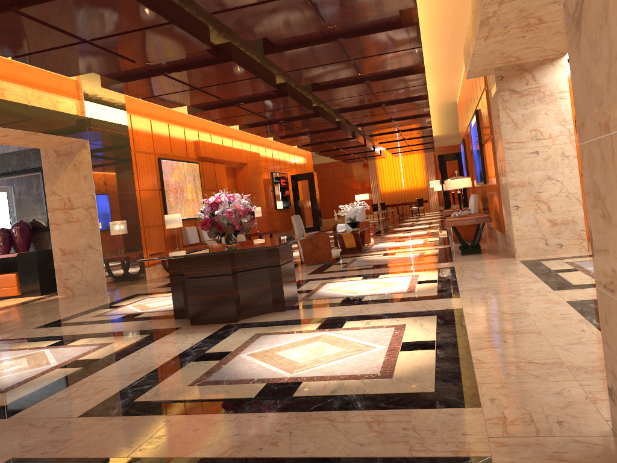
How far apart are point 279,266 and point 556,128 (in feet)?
14.7

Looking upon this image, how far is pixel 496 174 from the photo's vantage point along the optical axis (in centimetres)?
864

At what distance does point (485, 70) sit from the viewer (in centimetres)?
771

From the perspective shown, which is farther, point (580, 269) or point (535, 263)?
point (535, 263)

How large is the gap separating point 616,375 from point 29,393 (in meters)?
3.65

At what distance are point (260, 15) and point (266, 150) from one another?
1371cm

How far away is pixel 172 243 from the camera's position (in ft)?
39.9

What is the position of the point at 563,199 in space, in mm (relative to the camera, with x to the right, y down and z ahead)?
(3553, -152, 7435)

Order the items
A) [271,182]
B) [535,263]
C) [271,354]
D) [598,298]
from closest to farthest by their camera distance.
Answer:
[598,298] < [271,354] < [535,263] < [271,182]

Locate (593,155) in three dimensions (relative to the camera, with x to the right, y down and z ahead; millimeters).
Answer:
(1091, -210, 2041)

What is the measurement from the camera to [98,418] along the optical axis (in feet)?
10.1

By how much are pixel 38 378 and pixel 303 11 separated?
451cm

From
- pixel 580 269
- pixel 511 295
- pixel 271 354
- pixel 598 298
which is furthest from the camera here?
pixel 580 269

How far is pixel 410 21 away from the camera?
23.1ft

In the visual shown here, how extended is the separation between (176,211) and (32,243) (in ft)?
10.0

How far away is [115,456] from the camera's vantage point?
254 centimetres

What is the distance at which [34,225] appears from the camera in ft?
36.5

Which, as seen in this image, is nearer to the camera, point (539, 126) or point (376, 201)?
point (539, 126)

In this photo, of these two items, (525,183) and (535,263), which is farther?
(525,183)

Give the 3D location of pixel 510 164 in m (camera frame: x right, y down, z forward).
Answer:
(2.87, -0.65, 7.59)

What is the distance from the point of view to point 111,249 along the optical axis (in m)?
9.85

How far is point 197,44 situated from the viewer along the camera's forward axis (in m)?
6.75

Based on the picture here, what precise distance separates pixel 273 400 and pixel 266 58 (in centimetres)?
880
